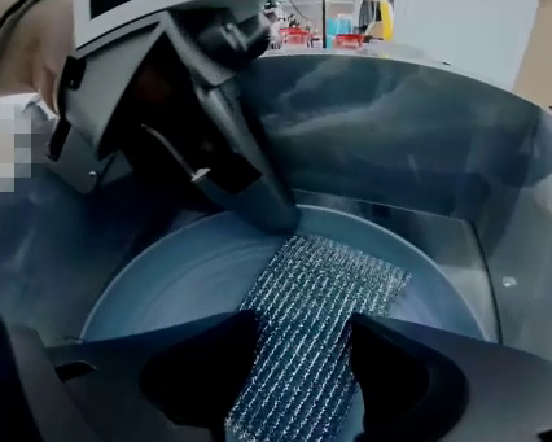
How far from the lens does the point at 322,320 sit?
10.0 centimetres

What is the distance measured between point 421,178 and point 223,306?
0.190 m

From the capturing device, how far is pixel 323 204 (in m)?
0.188

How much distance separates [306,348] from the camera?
0.095 meters

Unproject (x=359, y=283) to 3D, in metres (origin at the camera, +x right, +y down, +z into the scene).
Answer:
(0.047, 0.037, 0.104)

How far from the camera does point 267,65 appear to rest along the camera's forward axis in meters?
0.116

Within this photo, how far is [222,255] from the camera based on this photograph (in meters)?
0.150

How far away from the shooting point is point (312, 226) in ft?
0.481

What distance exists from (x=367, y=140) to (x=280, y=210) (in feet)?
0.288

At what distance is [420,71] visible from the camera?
0.082 m

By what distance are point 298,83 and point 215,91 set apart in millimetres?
76

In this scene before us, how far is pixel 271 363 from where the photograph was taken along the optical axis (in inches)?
3.65

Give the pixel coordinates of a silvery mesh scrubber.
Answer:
(305, 337)

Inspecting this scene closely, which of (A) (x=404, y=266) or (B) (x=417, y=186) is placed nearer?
(A) (x=404, y=266)

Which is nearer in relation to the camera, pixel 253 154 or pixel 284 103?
pixel 253 154

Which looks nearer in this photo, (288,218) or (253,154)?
(253,154)

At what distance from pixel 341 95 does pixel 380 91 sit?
27mm

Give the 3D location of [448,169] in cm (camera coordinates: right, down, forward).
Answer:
(14.2, -4.3, 12.1)
